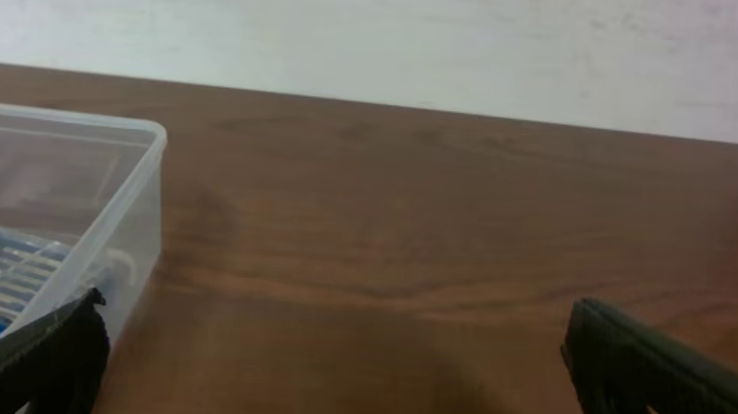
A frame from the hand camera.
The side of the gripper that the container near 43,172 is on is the left.
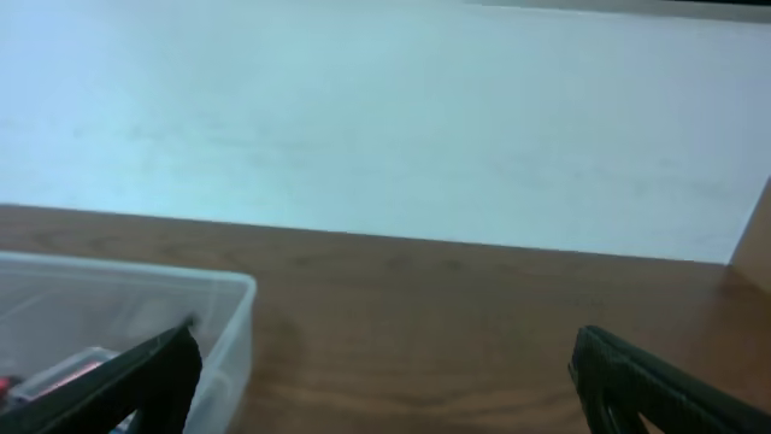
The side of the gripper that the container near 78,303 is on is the left.
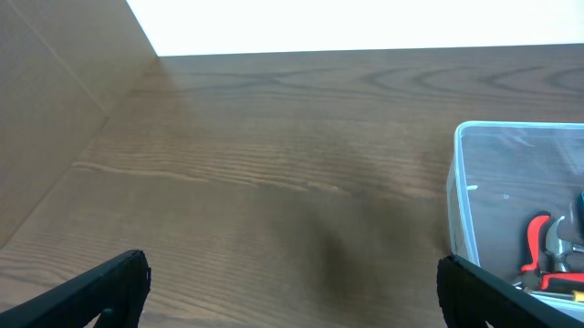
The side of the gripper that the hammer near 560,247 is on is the right.
